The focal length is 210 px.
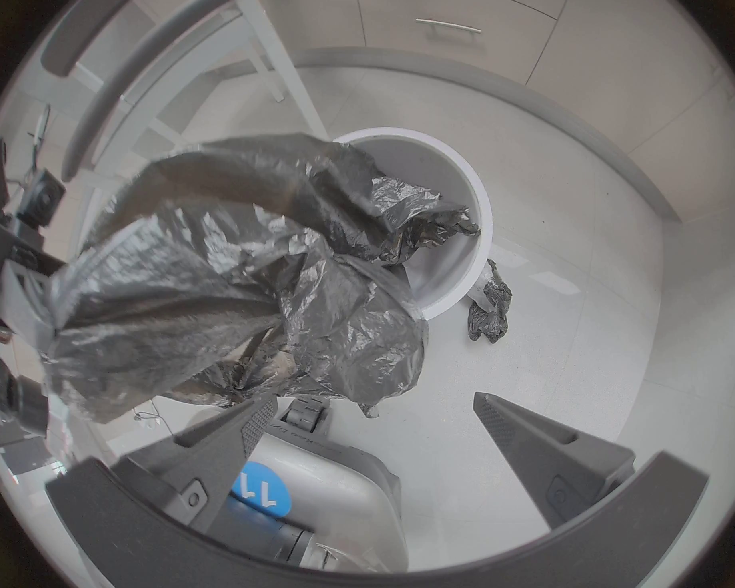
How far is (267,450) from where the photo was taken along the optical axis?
0.756ft

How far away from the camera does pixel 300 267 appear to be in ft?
0.272

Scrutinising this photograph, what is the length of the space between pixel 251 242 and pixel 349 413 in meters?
0.475

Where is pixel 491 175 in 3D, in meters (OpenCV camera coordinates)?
(0.306, -0.293, 0.421)

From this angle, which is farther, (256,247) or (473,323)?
(473,323)

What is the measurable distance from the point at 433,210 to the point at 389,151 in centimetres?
11.8

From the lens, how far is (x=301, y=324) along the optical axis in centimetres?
8.5

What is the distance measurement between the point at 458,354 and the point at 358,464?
0.296 m

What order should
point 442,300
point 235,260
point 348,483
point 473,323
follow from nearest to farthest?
point 235,260, point 442,300, point 348,483, point 473,323

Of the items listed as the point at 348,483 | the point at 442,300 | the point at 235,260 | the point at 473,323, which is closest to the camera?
the point at 235,260

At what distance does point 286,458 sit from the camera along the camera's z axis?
0.744 feet

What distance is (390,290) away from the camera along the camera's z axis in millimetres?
119

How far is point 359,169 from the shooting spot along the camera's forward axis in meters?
0.210

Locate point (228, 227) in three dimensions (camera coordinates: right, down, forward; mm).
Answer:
(-52, -25, 67)

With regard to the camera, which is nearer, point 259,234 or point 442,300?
point 259,234

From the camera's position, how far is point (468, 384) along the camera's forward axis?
0.416 m

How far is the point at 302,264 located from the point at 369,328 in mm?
47

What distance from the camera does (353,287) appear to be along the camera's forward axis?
0.099m

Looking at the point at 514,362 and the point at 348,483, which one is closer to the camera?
the point at 348,483

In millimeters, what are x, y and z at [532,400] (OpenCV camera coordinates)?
(409, 265, 392)

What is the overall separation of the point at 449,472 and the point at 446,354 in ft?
1.082

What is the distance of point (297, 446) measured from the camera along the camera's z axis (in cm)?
24.5
